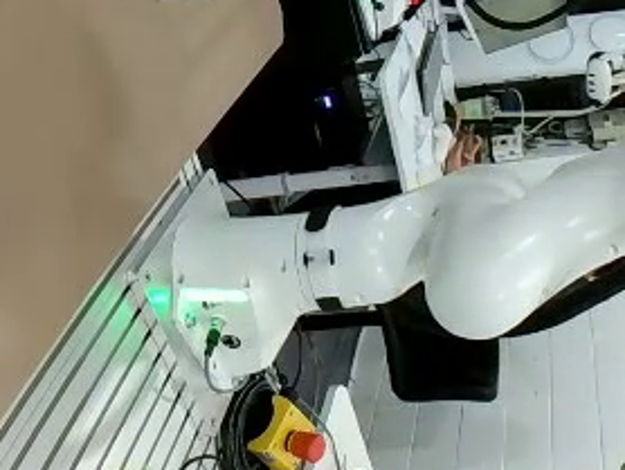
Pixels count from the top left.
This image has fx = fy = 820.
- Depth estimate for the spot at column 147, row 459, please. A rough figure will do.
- 81cm or so.
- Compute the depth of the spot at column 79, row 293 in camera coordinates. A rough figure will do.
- I'd say 51cm.
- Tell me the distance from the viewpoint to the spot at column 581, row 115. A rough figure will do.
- I'd estimate 519cm.
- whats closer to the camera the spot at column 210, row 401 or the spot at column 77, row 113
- The spot at column 77, row 113 is in front.
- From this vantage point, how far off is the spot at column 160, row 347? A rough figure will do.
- Depth: 87cm.
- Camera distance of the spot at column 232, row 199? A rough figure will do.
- I'd say 222cm.
